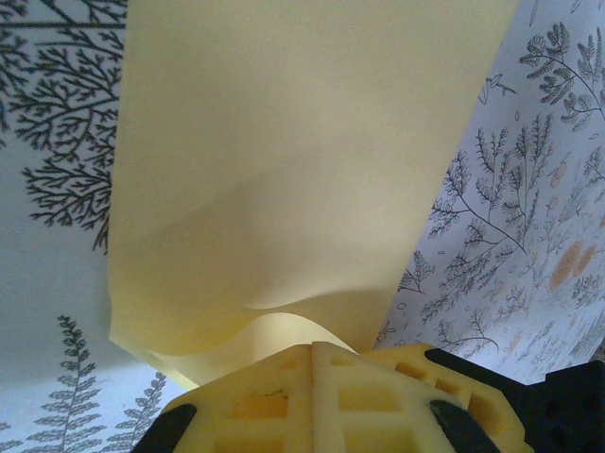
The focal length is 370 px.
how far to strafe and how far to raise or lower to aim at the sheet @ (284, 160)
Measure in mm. Needs 7mm left and 47mm up to point at the sheet @ (284, 160).
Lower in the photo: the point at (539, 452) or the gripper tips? In the photo, the point at (539, 452) appears lower than the gripper tips.
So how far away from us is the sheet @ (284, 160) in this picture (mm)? Approximately 89mm.
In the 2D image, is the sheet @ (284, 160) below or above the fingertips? The sheet @ (284, 160) appears above the fingertips in the 2D image.
